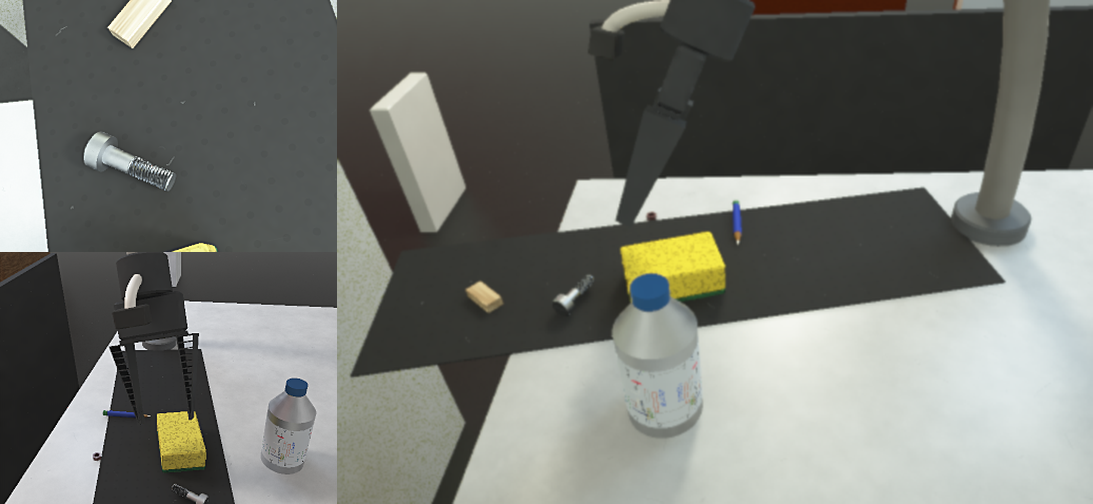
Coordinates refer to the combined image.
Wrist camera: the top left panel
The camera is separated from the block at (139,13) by 28 cm.
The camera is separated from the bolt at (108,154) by 25 cm.
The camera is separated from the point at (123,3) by 30 cm.
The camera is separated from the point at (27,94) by 102 cm.
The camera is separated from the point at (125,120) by 27 cm.
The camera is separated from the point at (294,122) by 24 cm.
